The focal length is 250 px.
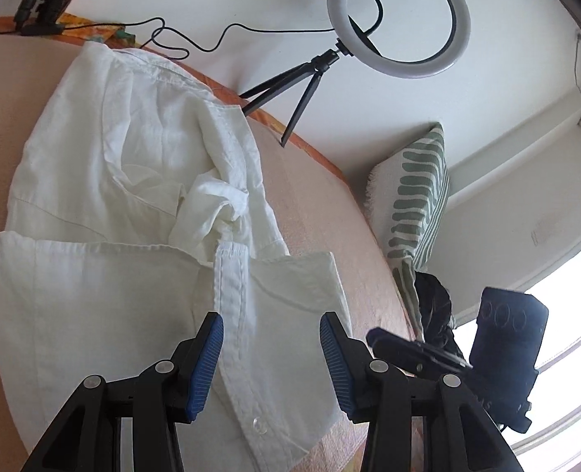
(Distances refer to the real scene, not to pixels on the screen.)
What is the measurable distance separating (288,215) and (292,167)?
151 millimetres

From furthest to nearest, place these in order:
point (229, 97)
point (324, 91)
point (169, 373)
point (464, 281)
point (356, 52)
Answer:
1. point (464, 281)
2. point (324, 91)
3. point (229, 97)
4. point (356, 52)
5. point (169, 373)

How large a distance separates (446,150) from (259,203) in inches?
41.45

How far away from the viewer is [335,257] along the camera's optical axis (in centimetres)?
39.3

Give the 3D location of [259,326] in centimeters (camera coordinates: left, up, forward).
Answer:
(2.2, -6.5, 17.2)

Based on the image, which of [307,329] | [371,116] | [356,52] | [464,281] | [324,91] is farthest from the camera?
[464,281]

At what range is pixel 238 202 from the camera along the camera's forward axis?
0.689 ft

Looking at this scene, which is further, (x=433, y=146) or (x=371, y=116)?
(x=433, y=146)

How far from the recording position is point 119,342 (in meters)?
0.10

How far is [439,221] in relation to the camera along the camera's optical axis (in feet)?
3.59

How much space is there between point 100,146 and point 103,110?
0.04m

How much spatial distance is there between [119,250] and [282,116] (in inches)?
20.94

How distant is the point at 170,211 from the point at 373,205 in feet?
2.47

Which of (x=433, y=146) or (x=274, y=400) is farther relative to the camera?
(x=433, y=146)

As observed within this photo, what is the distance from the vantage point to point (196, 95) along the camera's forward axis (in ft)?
0.90

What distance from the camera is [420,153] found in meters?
0.75

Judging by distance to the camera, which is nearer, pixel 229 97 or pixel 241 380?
pixel 241 380

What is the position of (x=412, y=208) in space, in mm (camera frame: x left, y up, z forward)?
(-407, 96, 772)

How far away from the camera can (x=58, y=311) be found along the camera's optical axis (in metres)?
0.08

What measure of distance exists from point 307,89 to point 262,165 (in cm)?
17.8

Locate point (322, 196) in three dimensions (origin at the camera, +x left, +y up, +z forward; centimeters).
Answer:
(-6.4, 8.0, 50.1)

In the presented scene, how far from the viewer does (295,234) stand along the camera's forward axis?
0.33 metres

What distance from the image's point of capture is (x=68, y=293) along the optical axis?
3.42 inches
